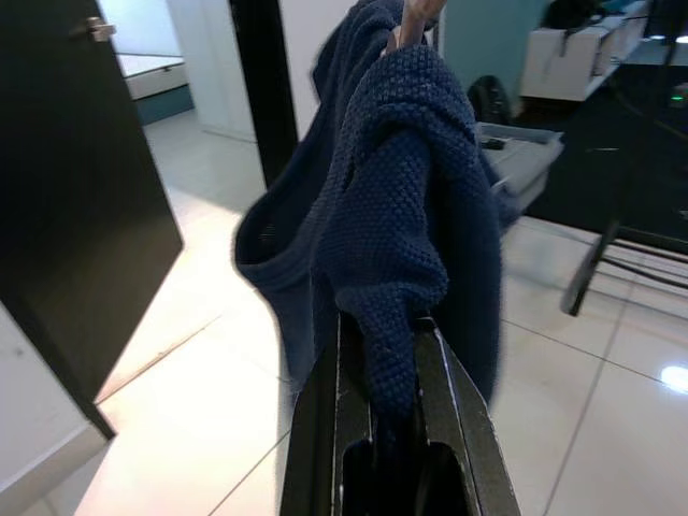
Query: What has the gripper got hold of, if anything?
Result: It is gripping a piece of dark blue, textured knit fabric.
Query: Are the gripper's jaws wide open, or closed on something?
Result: Closed on something
Query: How far is the spot at column 298, row 448 from where the picture was taken?
Result: Looks like 65 mm.
Query: Work out how far the spot at column 449, row 234 is from the camera's viewpoint.
Result: It's roughly 91 mm from the lens.
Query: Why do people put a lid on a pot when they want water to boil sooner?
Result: The lid traps heat and steam, so the water warms up faster.
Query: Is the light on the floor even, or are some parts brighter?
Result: Uneven, with some bright patches
Query: Depth to the knit near column 403, row 238, please.
Result: That's 78 mm.
